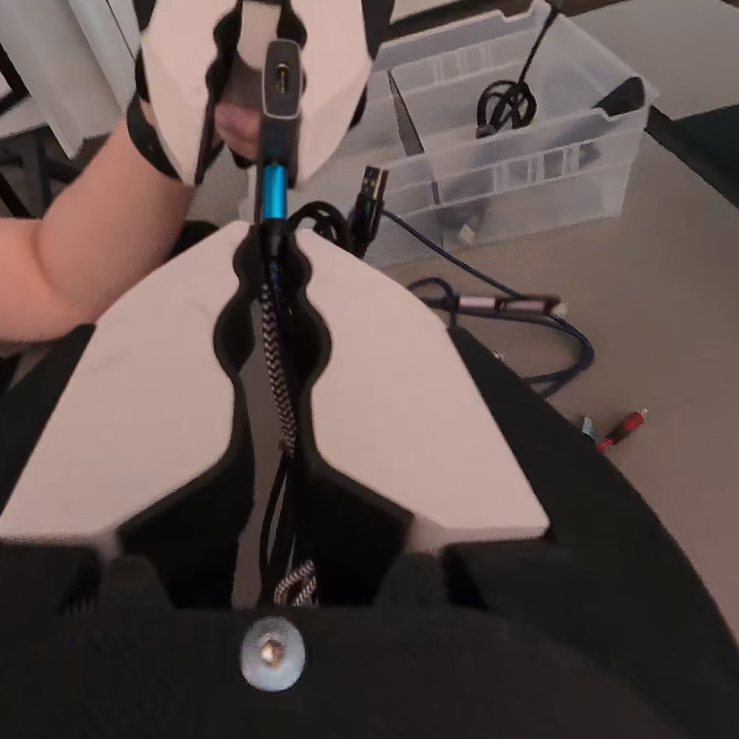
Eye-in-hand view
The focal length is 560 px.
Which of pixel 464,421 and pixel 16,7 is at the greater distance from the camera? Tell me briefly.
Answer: Pixel 16,7, it's more distant.
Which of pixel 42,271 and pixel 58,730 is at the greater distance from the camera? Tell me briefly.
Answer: Pixel 42,271, it's more distant.
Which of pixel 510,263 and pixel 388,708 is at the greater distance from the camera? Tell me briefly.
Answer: Pixel 510,263, it's more distant.
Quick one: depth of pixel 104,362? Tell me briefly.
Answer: I'd say 8.4cm.
